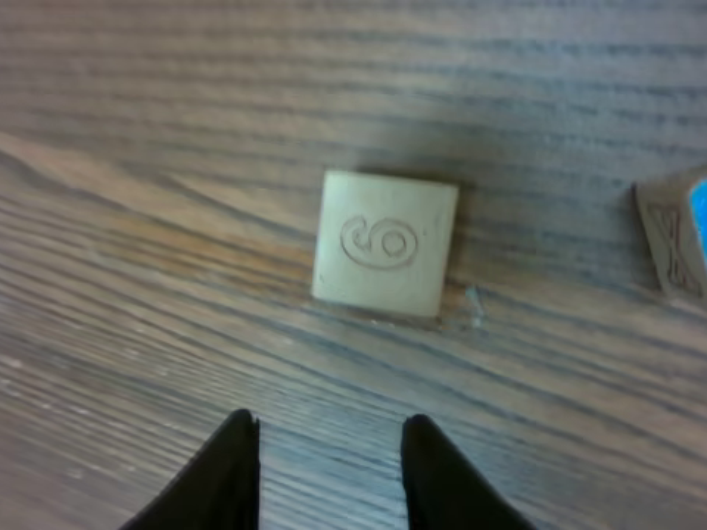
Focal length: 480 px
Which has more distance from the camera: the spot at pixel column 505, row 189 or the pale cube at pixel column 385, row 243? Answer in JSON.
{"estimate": "spot at pixel column 505, row 189"}
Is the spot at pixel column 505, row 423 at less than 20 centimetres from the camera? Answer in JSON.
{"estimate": true}
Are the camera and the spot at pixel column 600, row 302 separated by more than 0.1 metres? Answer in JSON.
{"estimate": true}
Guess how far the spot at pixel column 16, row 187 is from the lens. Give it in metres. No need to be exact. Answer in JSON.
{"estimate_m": 0.17}
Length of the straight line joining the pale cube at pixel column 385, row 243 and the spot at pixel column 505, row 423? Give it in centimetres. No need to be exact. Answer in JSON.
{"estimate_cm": 7}
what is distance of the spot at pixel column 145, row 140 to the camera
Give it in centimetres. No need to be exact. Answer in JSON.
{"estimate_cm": 15}
